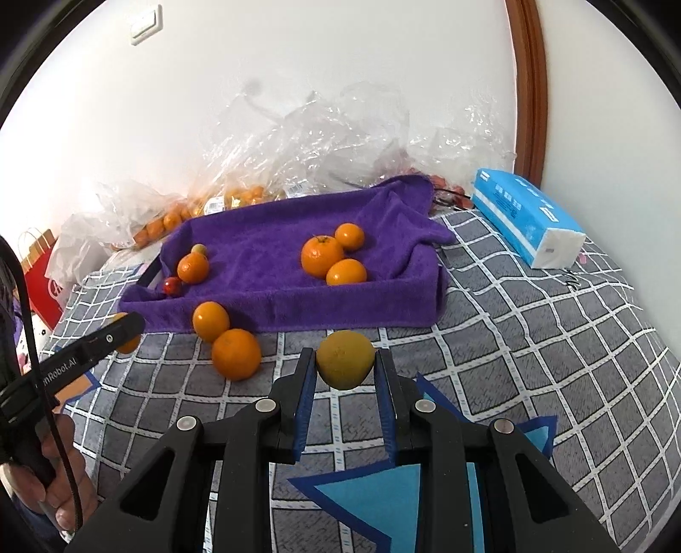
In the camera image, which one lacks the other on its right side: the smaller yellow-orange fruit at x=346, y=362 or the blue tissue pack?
the blue tissue pack

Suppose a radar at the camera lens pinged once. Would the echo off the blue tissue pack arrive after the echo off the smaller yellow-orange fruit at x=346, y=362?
yes

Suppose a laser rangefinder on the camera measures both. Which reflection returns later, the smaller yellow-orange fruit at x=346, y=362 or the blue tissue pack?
the blue tissue pack

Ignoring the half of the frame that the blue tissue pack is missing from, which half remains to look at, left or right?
right

